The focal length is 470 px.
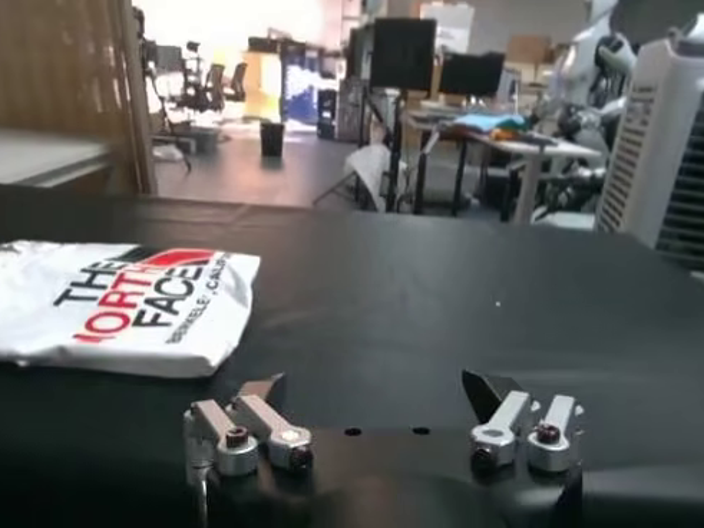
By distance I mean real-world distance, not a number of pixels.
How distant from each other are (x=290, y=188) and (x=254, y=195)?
0.377 meters

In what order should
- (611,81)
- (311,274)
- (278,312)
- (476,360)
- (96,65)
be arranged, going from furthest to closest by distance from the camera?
(611,81)
(96,65)
(311,274)
(278,312)
(476,360)

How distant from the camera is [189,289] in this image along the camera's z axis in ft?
1.515

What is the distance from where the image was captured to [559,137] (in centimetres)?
260.8

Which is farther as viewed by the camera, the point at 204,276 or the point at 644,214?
the point at 644,214

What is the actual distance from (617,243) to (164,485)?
728 millimetres

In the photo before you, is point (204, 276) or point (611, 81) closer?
point (204, 276)

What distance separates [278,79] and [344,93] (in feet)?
3.219

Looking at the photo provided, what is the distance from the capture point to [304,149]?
5853mm

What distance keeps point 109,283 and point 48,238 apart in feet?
0.773

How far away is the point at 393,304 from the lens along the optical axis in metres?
0.513

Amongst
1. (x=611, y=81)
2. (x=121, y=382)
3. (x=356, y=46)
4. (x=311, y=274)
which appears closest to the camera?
(x=121, y=382)

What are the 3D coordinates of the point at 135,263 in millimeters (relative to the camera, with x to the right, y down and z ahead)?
(-231, -1, 503)

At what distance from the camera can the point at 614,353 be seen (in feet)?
1.471

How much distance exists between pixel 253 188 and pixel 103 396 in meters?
3.838

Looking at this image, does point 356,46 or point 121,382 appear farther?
point 356,46

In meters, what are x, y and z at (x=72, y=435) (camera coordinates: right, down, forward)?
(-0.184, 0.113, 0.307)

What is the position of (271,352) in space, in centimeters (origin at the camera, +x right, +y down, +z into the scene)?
(-7.1, 7.8, 41.7)

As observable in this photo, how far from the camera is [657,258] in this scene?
2.259 feet

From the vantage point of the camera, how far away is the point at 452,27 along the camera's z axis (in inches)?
259.80

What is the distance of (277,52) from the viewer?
6.556m

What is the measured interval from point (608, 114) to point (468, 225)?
83.45 inches

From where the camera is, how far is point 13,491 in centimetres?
28.0
